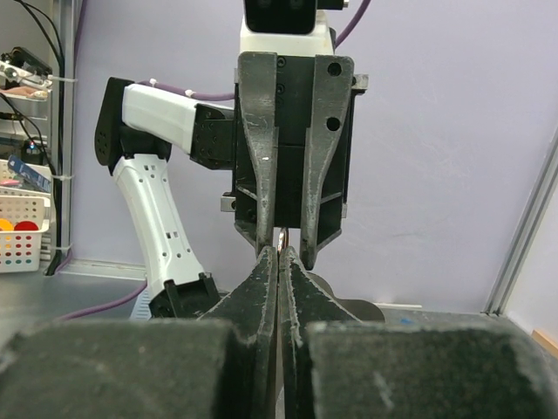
farthest of pixel x=306, y=233 and pixel x=340, y=279: pixel x=340, y=279
est. distance pixel x=93, y=123 to pixel x=540, y=129: 36 inches
pixel x=336, y=182–pixel x=246, y=260 distance: 24 inches
range to pixel x=404, y=194: 32 inches
pixel x=246, y=260 depth value: 32 inches
nearer of pixel x=336, y=182 and pixel x=93, y=123: pixel x=336, y=182
pixel x=540, y=129 camera depth: 32 inches
